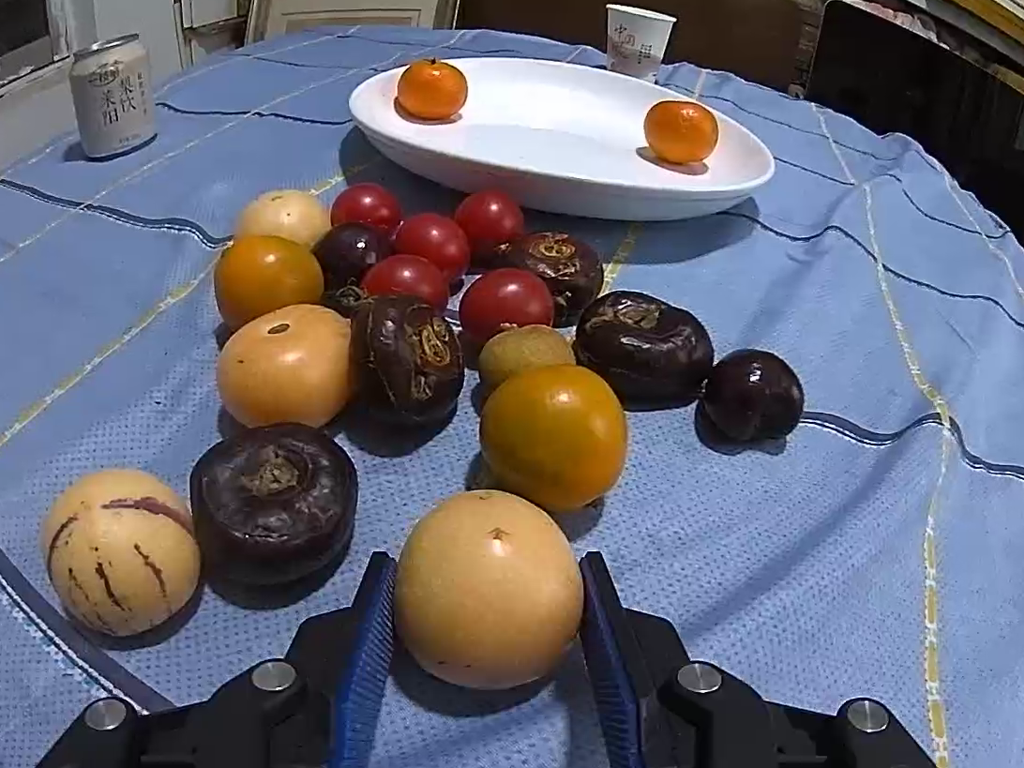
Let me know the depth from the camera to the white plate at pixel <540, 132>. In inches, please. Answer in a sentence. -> From the lens, the white plate at pixel <540, 132> is about 13.8 in away.
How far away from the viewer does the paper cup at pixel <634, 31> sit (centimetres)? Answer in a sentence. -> The distance between the lens and the paper cup at pixel <634, 31> is 47.2 cm.
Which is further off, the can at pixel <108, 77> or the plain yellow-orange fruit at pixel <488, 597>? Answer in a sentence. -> In this photo, of the can at pixel <108, 77> and the plain yellow-orange fruit at pixel <488, 597>, the more distant one is the can.
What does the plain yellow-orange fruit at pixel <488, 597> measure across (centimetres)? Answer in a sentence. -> The plain yellow-orange fruit at pixel <488, 597> is approximately 3.5 cm in width.
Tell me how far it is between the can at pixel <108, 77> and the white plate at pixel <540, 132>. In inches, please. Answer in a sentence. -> The direct distance between the can at pixel <108, 77> and the white plate at pixel <540, 132> works out to 12.5 in.
